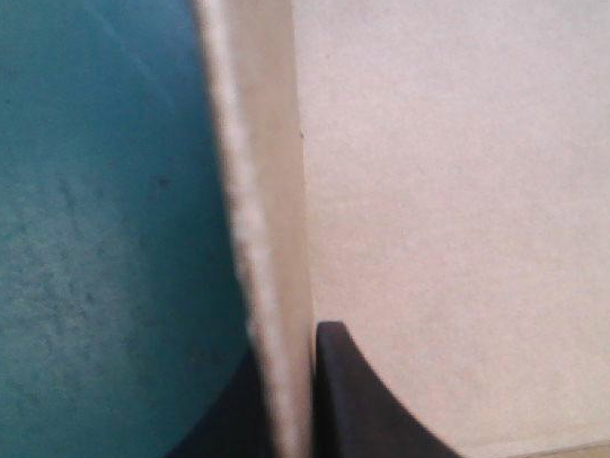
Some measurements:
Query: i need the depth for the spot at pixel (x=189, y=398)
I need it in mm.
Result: 172 millimeters
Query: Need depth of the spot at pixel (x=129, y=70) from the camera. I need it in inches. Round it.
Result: 6 inches
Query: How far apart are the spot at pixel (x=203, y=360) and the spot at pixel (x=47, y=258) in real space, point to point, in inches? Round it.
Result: 2 inches
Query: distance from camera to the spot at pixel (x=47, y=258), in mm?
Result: 160 millimeters
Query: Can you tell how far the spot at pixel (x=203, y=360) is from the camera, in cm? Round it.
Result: 17 centimeters
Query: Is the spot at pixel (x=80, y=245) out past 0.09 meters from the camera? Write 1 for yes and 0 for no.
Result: 1
